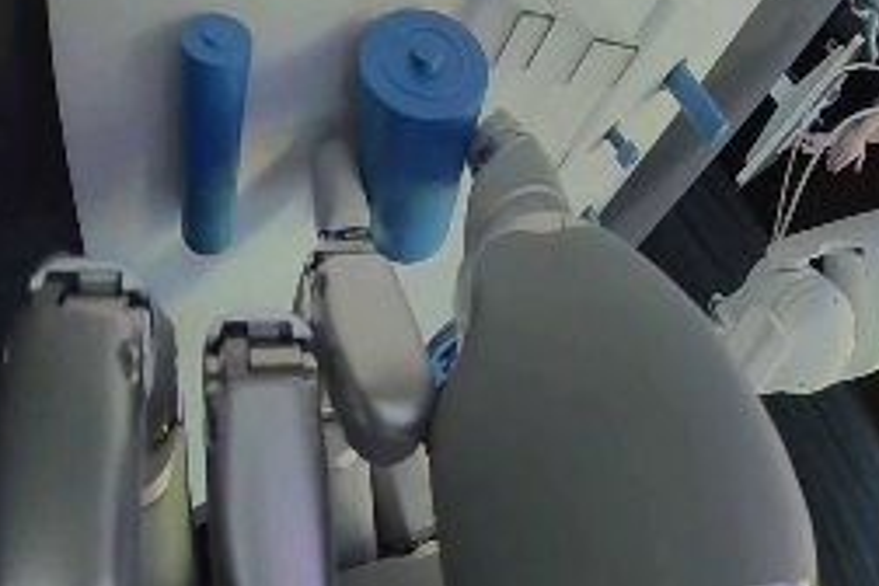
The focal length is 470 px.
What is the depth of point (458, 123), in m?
0.11
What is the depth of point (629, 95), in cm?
23.8
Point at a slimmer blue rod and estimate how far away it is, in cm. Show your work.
Position in the image: (211, 130)
Edge pixels: (214, 15), (214, 252)
Apparent size = 252 - 15 = 237 px
Real size ≈ 4.7 cm
Depth = focal length · real size / apparent size = 470 · 4.7 / 237 = 9.3 cm
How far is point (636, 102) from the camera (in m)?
0.25
